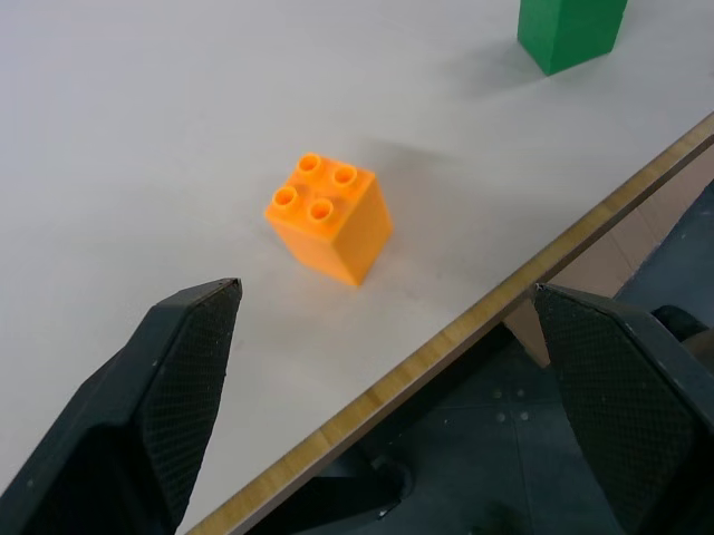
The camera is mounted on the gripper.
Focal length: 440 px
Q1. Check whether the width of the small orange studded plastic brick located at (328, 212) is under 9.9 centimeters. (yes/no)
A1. Yes

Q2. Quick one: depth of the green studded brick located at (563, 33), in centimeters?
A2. I'd estimate 19.3 centimeters.

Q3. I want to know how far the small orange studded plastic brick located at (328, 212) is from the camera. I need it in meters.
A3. Depth: 0.163 meters.

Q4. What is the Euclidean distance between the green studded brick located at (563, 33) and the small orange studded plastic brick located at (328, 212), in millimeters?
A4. The distance is about 136 millimeters.

